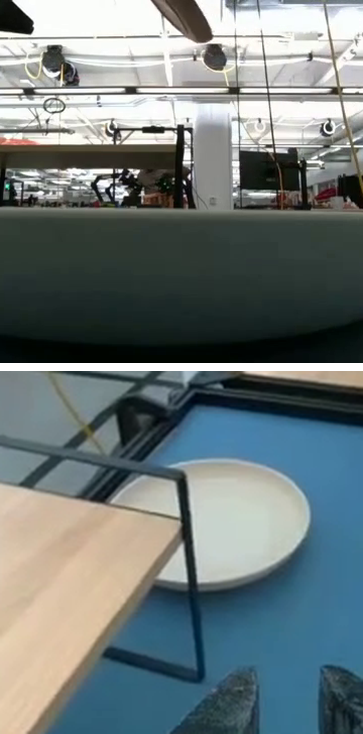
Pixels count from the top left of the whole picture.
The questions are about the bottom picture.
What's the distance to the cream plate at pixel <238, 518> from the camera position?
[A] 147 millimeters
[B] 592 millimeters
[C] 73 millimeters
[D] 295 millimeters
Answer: [B]
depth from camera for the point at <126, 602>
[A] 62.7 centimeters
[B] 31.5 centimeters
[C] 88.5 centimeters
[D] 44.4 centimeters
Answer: [B]
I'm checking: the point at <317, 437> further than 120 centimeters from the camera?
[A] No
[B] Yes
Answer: [A]
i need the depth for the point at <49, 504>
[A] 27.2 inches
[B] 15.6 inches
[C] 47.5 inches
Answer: [B]
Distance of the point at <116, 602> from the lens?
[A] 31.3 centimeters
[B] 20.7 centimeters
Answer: [A]
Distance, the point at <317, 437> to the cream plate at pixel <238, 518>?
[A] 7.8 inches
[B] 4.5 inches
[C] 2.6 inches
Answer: [A]
